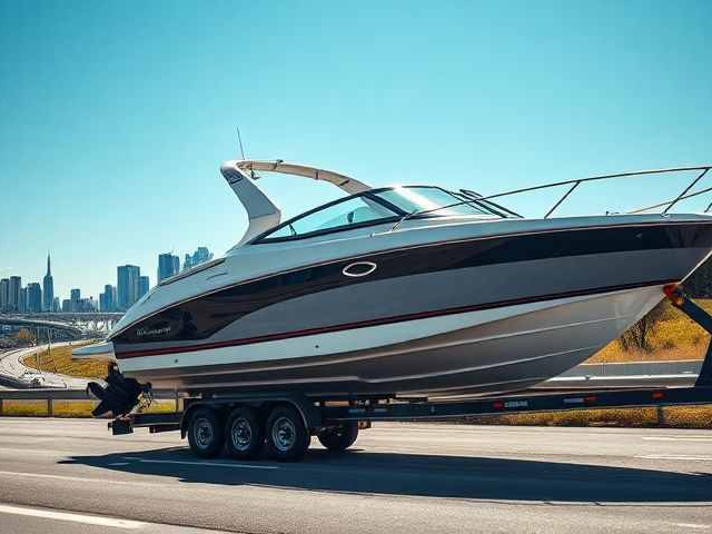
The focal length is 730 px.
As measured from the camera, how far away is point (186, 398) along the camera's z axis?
12556 millimetres

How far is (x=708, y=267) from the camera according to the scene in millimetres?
64266

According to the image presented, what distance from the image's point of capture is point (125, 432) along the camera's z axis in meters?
12.7

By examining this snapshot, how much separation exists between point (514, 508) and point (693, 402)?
289cm

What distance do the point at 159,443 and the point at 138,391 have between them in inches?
57.5

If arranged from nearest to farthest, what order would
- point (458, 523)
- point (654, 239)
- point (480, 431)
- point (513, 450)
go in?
point (458, 523), point (654, 239), point (513, 450), point (480, 431)

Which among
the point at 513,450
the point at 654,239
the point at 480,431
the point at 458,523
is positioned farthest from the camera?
the point at 480,431

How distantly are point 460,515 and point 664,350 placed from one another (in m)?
30.8

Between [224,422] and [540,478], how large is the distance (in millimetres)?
5445

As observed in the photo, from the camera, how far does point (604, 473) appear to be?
804 centimetres

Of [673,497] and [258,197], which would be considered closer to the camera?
[673,497]

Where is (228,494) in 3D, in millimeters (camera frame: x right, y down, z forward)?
(-1335, 2387, 7690)

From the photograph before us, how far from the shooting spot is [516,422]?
15.6 metres

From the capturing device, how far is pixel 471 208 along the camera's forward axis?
10344mm

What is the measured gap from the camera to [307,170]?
13.4 meters

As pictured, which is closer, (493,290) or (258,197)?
(493,290)

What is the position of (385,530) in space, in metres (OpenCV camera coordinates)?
(0.23, 2.05, 5.67)

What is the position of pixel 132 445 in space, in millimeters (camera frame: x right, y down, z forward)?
(-4173, 3343, 13770)

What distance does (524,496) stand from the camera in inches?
269

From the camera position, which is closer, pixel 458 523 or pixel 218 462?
pixel 458 523

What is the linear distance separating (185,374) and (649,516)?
8.29 m

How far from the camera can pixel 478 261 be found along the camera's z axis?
29.9 feet

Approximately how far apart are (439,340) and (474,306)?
68 cm
